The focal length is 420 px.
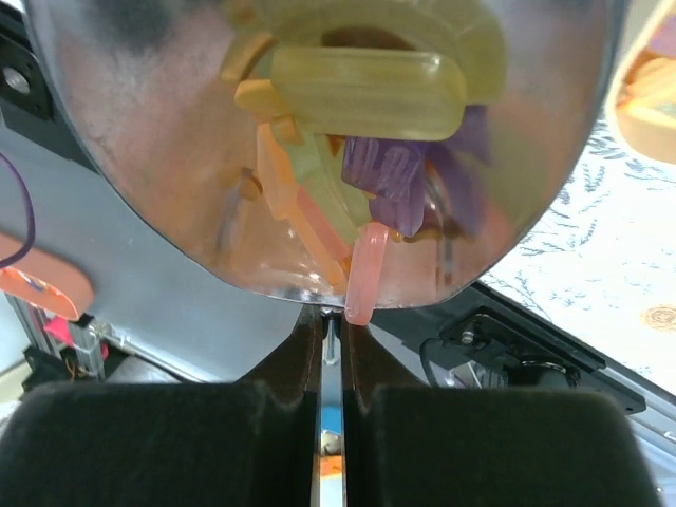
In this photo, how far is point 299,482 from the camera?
0.216 ft

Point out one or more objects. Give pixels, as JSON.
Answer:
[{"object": "shiny metal spoon", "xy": [137, 169]}]

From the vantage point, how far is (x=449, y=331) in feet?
1.326

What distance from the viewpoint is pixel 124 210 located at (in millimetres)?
432

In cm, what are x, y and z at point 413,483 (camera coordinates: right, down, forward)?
(0.5, 1.6, 3.0)

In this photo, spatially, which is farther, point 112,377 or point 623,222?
point 112,377

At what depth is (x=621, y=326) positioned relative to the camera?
0.333 meters

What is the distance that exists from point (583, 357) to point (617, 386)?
0.158ft

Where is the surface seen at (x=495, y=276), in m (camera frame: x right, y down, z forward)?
(0.128, 0.015, 0.336)

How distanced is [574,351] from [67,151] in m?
0.507

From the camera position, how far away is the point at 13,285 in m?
0.576

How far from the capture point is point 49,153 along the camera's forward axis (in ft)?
1.322

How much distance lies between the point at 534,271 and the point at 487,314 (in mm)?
68

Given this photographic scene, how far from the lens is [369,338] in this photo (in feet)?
0.345

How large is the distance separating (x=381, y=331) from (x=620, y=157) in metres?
0.276

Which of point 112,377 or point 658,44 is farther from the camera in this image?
point 112,377

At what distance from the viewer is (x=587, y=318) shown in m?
0.338

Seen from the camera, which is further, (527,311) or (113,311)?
(113,311)
